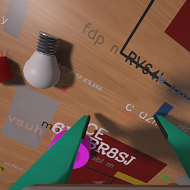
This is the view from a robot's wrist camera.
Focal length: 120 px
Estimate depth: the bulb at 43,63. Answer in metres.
0.118 m
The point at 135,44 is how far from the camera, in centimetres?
12.6 cm
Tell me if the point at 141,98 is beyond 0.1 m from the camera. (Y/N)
Y
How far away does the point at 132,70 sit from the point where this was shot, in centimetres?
13.6 cm
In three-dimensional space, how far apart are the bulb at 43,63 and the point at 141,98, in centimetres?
11.3 cm
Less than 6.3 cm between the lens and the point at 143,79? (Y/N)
N
